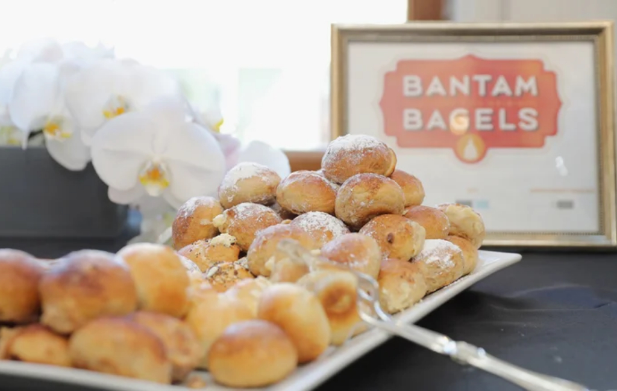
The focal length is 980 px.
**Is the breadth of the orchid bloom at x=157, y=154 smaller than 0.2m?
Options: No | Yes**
Yes

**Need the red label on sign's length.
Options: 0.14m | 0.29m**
0.14m

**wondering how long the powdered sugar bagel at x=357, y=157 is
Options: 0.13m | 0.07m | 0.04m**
0.04m

